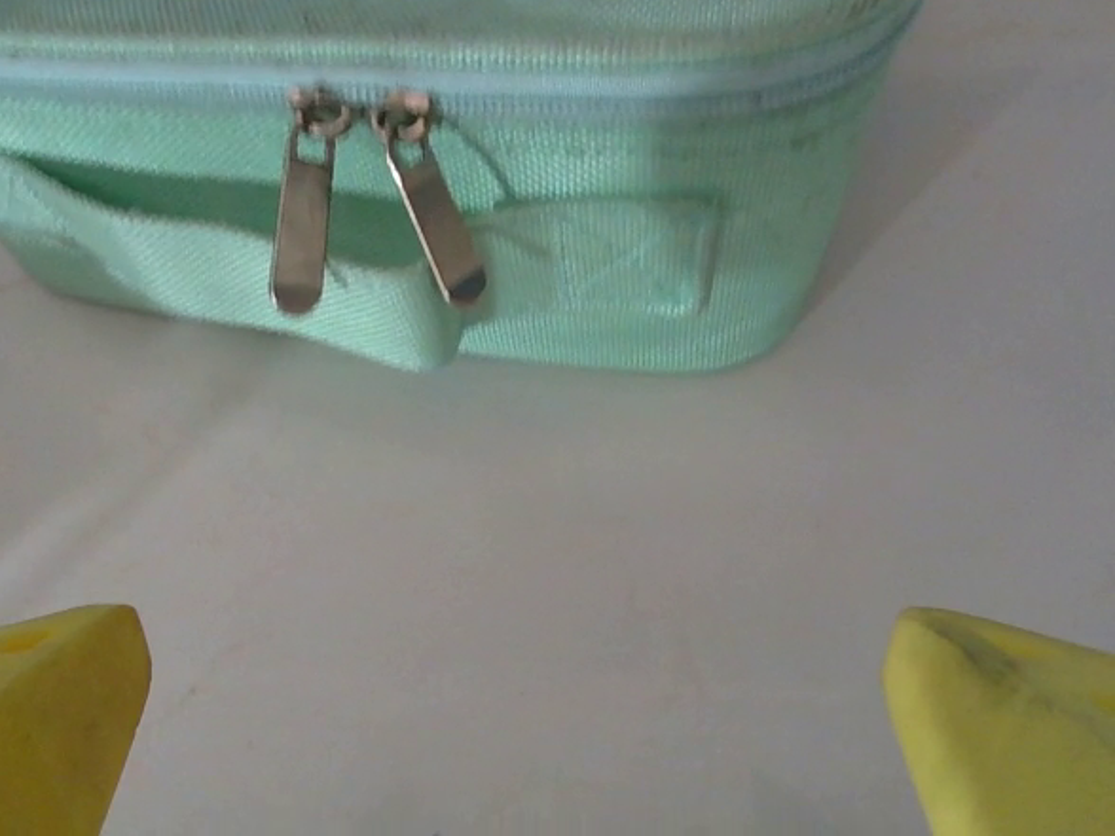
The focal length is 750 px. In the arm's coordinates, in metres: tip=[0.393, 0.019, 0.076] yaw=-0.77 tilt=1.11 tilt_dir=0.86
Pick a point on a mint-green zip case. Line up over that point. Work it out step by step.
Mint-green zip case: at (471, 116)
Going straight down, the gripper lands at: (548, 748)
Gap right in the picture ≈ -0.008 m
Gap up in the picture ≈ 0.091 m
Picture right, in the arm's axes = (cos(yaw), sin(yaw)) = (cos(-0.77), sin(-0.77)) = (0.718, -0.696)
Picture up, in the arm's axes = (-sin(yaw), cos(yaw)) = (0.696, 0.718)
Move = gap right · picture right + gap up · picture up = -0.008 · (0.718, -0.696) + 0.091 · (0.696, 0.718) = (0.058, 0.071) m
New position = tip + move = (0.393, 0.019) + (0.058, 0.071) = (0.451, 0.090) m
Distance to move = √(0.058² + 0.071²) = 0.092 m
Lined up already (within 0.02 m)? 0.092 ≥ 0.02, so no
